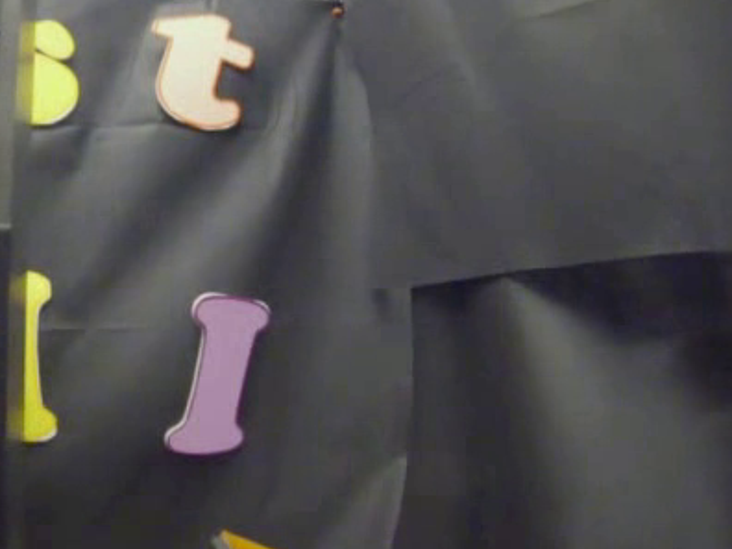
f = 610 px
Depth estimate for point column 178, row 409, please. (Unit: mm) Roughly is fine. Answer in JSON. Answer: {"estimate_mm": 911}
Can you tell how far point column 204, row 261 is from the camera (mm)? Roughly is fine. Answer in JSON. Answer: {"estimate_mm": 956}
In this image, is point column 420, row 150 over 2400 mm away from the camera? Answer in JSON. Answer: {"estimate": false}
